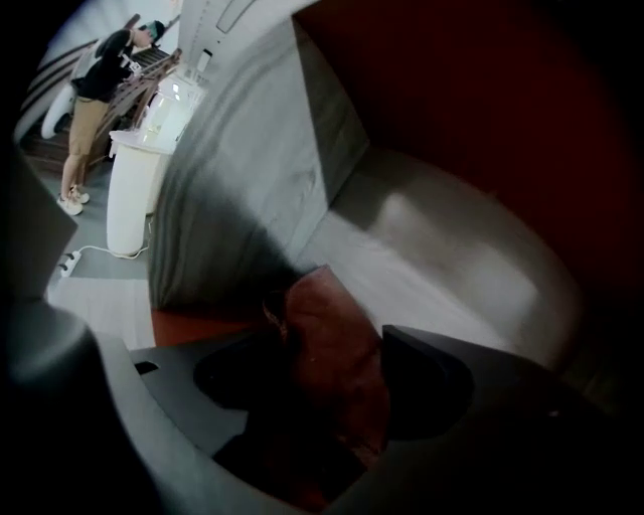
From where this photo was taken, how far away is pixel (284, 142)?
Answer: approximately 0.080 meters
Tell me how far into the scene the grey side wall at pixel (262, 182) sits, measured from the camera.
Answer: approximately 0.088 meters
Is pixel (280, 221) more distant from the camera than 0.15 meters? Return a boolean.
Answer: false
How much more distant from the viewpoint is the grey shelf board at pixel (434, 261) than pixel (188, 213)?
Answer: approximately 0.037 meters
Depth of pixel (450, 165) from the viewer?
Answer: approximately 0.089 meters
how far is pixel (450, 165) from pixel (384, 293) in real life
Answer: approximately 0.118 meters
